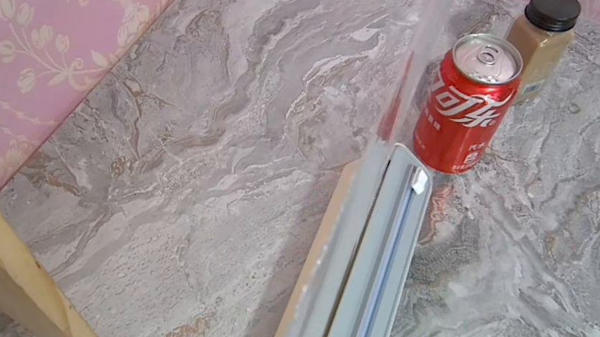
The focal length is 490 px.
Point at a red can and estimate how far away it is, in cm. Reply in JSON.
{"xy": [479, 71], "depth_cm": 39.1}
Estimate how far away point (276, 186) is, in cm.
47.8
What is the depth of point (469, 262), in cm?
42.5
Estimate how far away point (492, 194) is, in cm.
46.1
